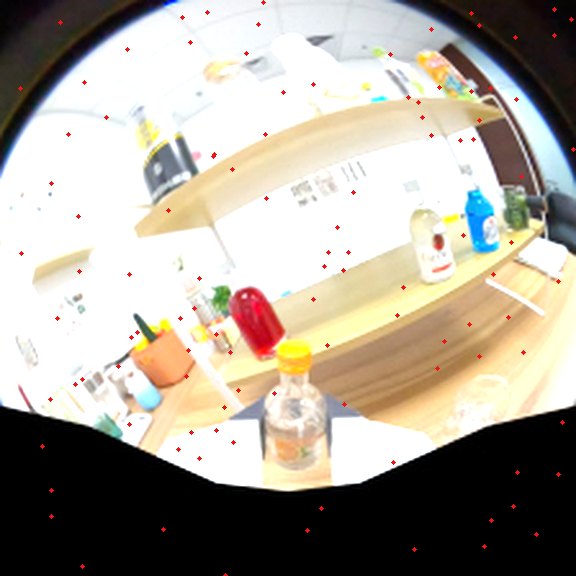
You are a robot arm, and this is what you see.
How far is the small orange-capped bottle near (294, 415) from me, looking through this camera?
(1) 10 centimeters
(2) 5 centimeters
(1)
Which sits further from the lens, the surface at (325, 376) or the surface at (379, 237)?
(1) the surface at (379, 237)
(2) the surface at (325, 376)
(1)
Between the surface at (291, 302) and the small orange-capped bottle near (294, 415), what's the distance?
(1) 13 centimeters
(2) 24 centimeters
(2)
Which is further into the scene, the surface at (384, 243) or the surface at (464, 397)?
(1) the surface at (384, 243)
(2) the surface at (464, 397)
(1)
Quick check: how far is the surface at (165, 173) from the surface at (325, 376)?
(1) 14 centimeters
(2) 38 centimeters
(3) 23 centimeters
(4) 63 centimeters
(2)
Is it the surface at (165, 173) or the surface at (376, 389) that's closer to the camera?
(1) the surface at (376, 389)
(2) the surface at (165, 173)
(2)
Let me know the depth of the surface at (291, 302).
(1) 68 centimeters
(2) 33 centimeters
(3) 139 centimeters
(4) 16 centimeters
(2)
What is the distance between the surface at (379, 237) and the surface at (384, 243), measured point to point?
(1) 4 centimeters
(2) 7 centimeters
(2)
